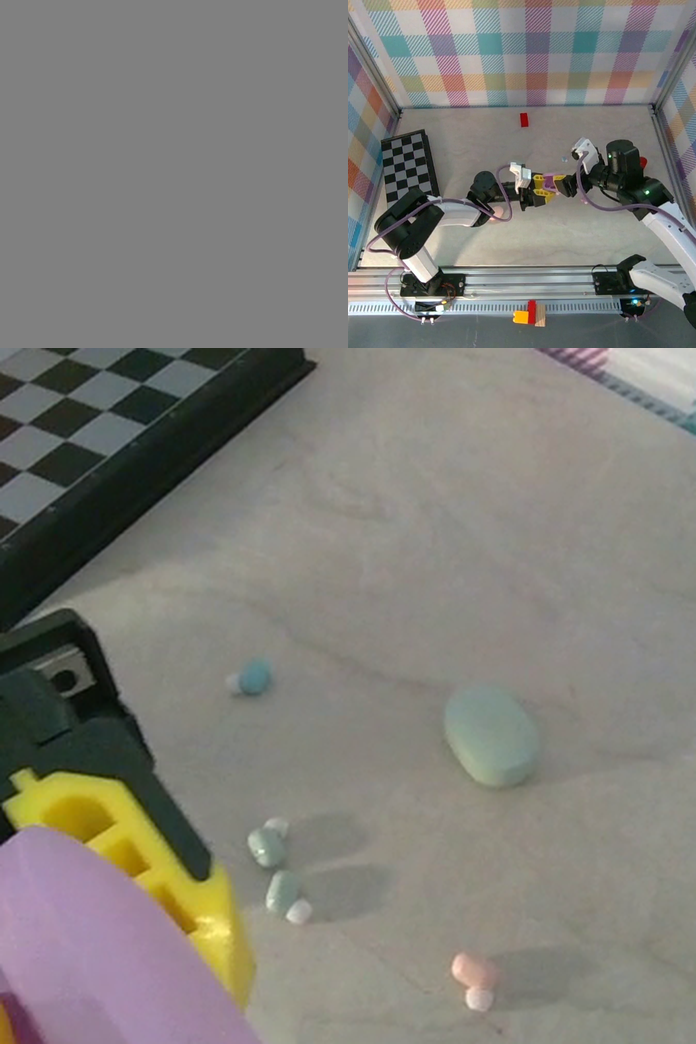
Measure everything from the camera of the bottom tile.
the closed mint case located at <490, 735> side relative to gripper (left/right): Right
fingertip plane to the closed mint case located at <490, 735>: 12 inches
